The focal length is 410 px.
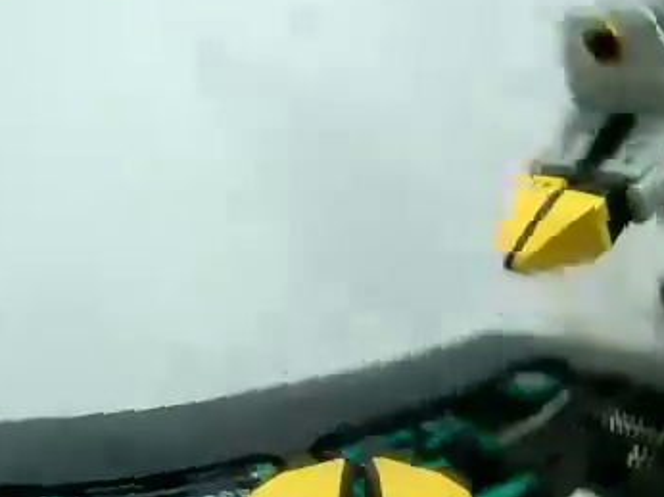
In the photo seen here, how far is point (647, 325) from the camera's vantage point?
849 mm

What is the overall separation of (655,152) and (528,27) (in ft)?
2.49

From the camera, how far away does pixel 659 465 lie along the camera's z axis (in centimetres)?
16.5

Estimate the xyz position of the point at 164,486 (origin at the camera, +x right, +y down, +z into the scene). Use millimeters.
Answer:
(-123, 166, 236)

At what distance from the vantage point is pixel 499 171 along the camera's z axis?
67.6cm

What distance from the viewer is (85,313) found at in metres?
0.47

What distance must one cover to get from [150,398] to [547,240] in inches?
20.81

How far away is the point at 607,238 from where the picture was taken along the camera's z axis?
0.477 ft

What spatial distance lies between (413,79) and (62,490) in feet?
2.29

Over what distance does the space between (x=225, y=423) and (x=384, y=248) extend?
0.34 metres

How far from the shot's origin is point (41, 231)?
0.45 metres

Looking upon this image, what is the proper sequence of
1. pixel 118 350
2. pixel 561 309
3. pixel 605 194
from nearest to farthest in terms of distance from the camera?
pixel 605 194 < pixel 118 350 < pixel 561 309

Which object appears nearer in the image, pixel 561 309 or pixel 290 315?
pixel 290 315

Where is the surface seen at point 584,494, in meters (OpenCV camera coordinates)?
(0.144, 0.139, 0.168)

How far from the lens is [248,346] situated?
0.54m

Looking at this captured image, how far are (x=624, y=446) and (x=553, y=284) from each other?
0.57 meters

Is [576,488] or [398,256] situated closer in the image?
[576,488]

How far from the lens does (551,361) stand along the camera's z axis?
0.38 metres

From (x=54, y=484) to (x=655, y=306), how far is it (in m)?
1.29

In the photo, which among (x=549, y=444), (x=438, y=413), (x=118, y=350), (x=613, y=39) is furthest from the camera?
(x=118, y=350)

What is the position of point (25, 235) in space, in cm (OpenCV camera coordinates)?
(-42.2, -2.8, 44.4)

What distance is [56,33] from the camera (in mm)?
447

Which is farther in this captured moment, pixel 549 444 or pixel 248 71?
pixel 248 71
